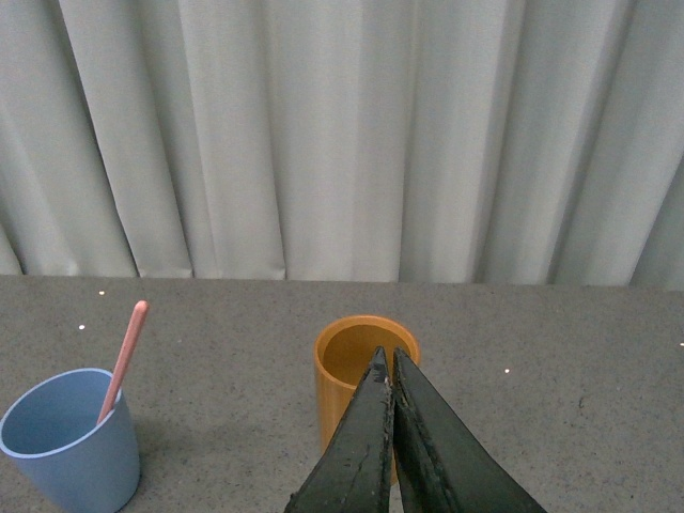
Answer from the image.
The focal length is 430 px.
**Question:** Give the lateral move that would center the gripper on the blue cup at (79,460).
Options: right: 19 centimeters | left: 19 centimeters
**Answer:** left: 19 centimeters

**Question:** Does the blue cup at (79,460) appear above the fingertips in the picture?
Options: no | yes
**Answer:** no

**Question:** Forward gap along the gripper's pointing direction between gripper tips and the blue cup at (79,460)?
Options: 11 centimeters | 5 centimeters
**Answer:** 11 centimeters

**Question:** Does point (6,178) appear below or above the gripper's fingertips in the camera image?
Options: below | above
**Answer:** above

